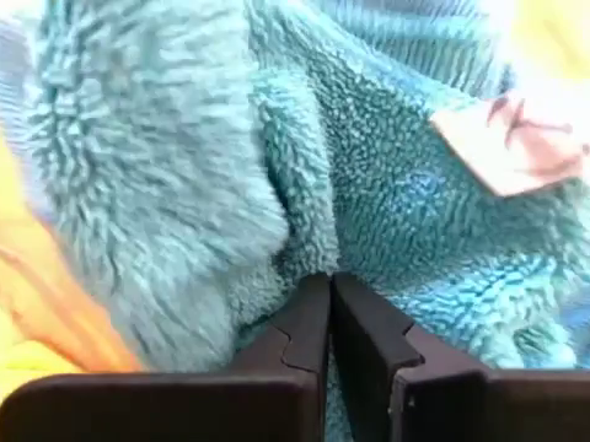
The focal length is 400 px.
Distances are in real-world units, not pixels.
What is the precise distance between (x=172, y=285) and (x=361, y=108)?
7.1 cm

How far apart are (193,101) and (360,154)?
0.165 feet

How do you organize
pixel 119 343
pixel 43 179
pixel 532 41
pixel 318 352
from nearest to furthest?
pixel 318 352, pixel 43 179, pixel 532 41, pixel 119 343

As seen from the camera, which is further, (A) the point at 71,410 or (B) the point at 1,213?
(B) the point at 1,213

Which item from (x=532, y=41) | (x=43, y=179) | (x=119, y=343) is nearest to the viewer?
(x=43, y=179)

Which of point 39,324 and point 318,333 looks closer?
point 318,333

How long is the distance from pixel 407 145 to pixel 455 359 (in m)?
0.068

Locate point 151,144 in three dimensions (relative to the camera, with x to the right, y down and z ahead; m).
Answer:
(-0.034, -0.018, 0.094)

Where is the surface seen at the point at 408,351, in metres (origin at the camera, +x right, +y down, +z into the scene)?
(0.018, 0.021, 0.064)

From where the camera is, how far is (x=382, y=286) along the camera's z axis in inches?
4.71

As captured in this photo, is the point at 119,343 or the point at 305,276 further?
the point at 119,343

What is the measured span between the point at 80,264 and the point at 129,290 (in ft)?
0.047

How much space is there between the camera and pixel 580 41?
171 millimetres

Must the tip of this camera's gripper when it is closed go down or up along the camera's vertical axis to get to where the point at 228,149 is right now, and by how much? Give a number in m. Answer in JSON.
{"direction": "up", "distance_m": 0.036}

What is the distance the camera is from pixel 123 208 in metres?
0.097

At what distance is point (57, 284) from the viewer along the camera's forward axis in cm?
21.5

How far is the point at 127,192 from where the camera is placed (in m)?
0.096

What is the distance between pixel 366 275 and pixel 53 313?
0.183 metres

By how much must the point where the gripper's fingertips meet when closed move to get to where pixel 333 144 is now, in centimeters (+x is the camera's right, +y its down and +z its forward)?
(0.1, -4.2, 0.9)

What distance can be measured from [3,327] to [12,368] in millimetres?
28

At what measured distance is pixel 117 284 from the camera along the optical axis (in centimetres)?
9.8

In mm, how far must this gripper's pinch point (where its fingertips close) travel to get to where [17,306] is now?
200

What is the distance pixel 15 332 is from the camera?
0.721ft

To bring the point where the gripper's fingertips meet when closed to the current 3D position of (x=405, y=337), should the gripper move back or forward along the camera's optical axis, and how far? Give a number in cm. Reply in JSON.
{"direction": "back", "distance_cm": 4.0}

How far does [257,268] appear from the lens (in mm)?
103

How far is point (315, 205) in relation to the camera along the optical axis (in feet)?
0.345

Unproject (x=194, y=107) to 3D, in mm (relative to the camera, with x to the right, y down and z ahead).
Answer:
(-23, -26, 92)
